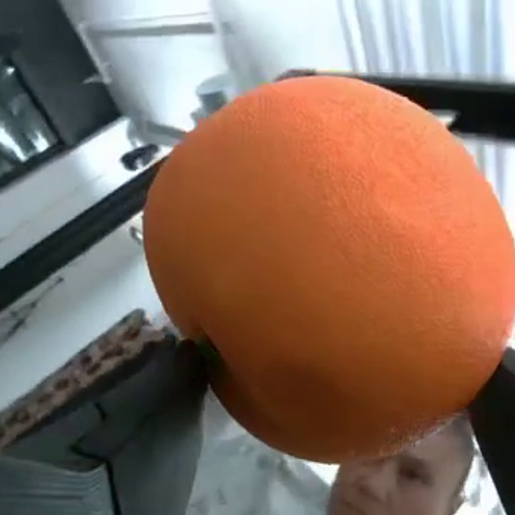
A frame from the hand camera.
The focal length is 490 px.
The real-world width of the orange is close to 60 mm.
